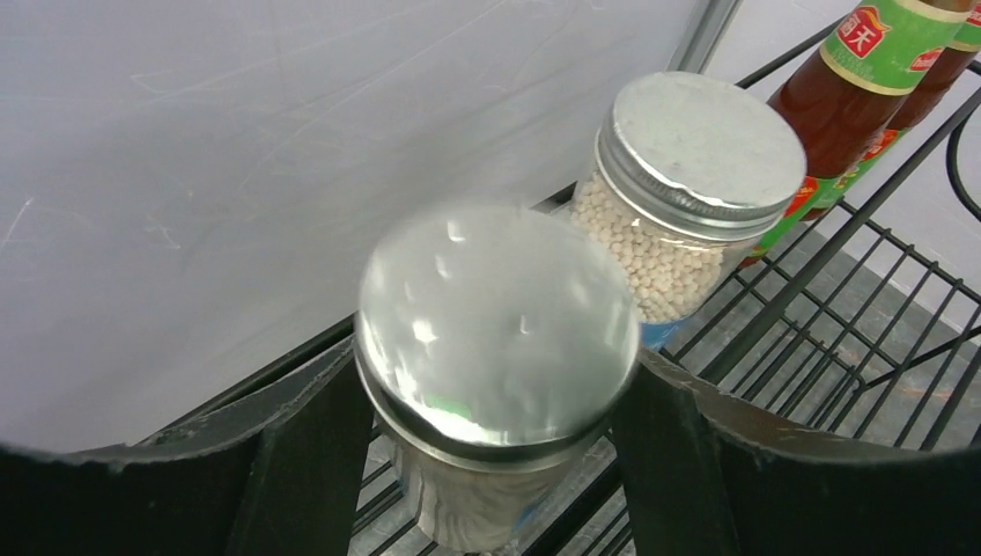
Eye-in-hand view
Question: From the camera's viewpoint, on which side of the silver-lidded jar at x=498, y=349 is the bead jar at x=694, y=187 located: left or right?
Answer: Right.

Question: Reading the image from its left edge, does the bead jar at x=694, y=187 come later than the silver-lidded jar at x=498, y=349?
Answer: Yes.

